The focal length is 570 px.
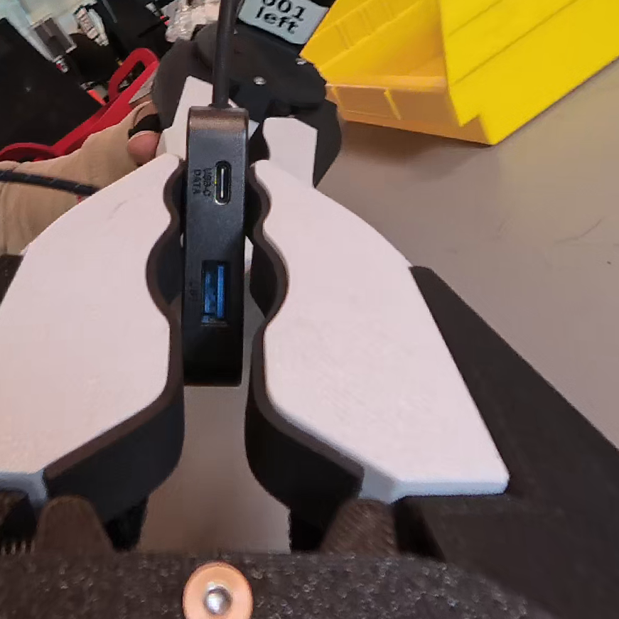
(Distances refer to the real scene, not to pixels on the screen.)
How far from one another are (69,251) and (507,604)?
0.241ft

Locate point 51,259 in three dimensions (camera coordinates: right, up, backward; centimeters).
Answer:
(-4.3, 0.8, -8.9)

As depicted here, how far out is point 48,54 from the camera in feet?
12.92

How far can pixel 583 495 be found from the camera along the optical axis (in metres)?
0.07

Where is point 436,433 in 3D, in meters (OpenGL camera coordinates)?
(0.014, -0.014, -0.076)

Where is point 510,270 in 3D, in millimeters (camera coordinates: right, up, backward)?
(84, 21, -267)

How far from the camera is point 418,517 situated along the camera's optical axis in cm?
6.9

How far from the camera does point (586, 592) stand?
6.5 cm

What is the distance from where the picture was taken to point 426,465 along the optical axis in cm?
7.2

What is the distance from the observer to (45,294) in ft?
0.27

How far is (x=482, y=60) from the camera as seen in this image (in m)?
0.32

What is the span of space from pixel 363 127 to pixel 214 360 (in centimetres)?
38.6

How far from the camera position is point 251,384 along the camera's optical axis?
78mm

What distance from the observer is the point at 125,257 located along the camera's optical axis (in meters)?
0.09
